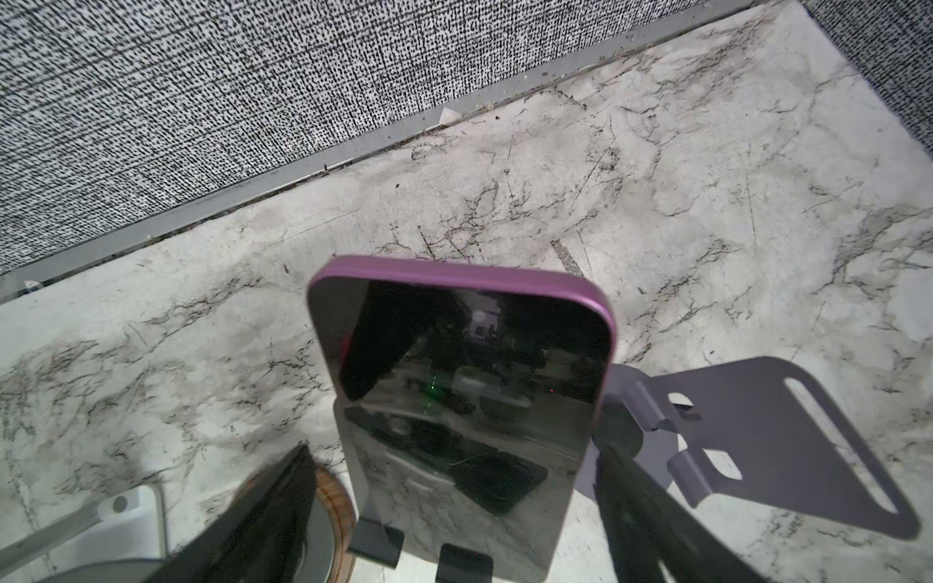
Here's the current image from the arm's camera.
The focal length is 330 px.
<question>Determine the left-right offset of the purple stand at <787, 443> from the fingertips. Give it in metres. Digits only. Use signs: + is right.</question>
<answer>0.125</answer>
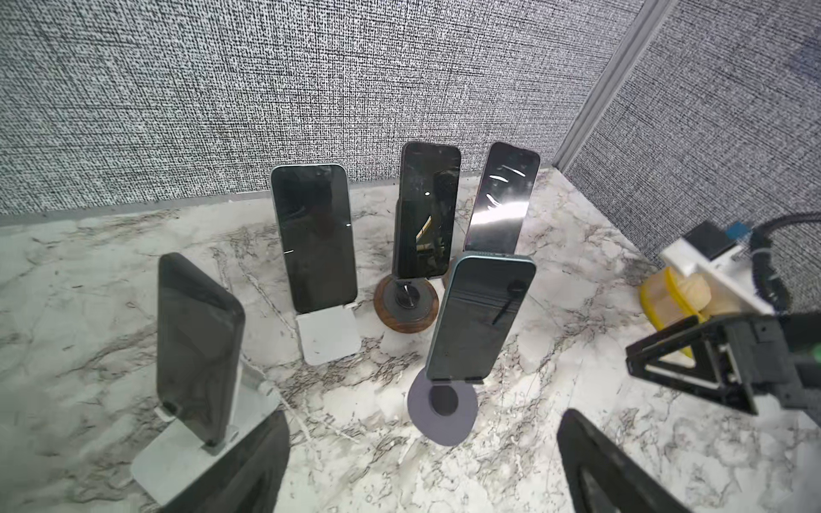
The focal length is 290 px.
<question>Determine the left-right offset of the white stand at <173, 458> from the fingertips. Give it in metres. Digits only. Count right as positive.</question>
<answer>-0.224</answer>
